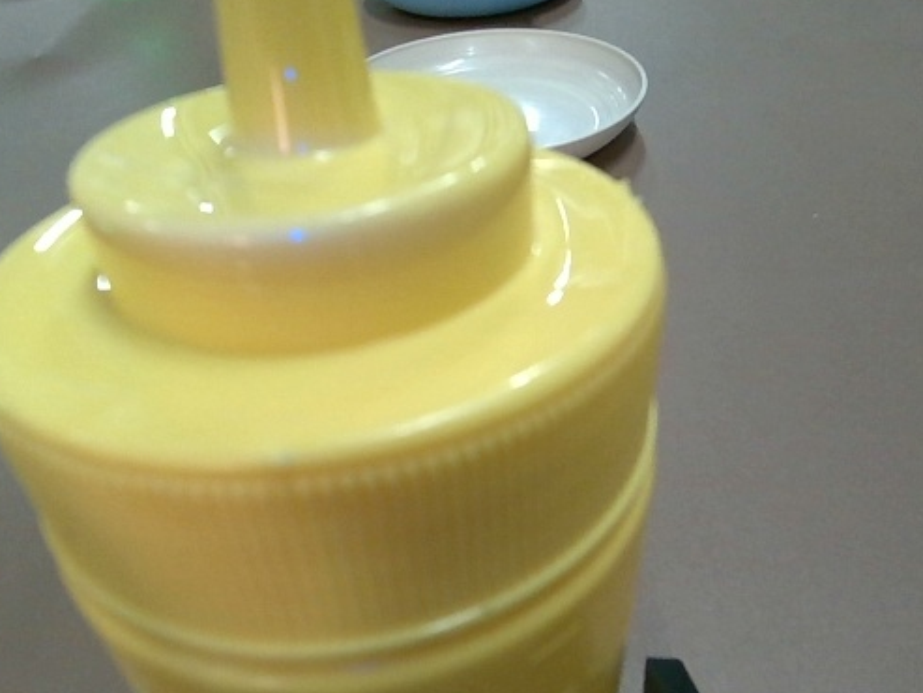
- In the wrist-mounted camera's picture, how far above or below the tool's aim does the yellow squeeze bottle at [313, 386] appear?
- up 0.071 m
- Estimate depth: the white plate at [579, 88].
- 0.472 m
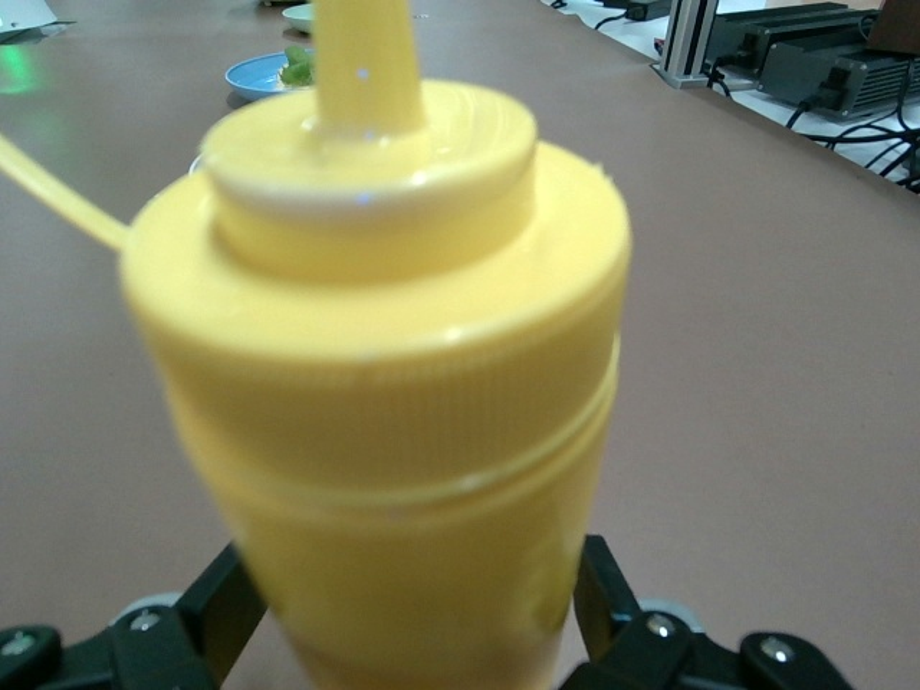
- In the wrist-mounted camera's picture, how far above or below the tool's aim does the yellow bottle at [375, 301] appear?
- up 0.075 m
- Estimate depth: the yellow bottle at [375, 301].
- 0.098 m
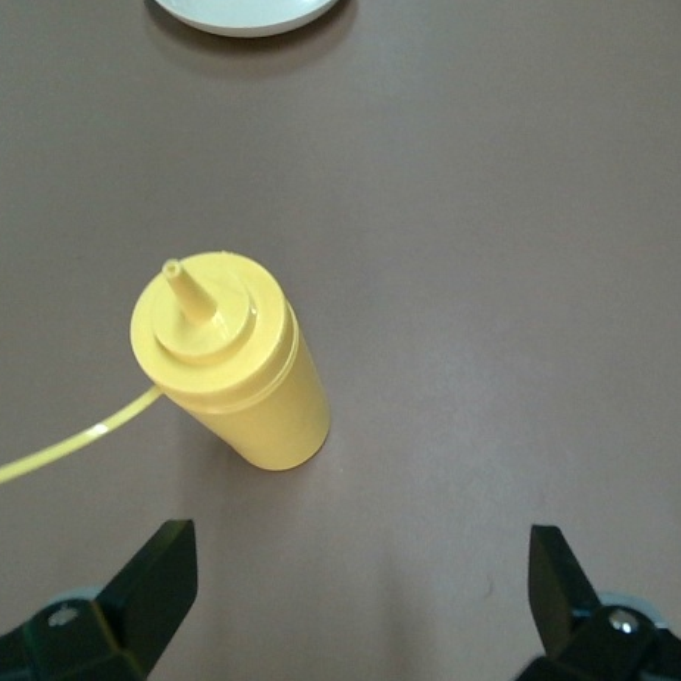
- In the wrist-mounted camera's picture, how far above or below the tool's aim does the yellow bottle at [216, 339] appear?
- up 0.051 m
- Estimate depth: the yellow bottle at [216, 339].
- 0.208 m
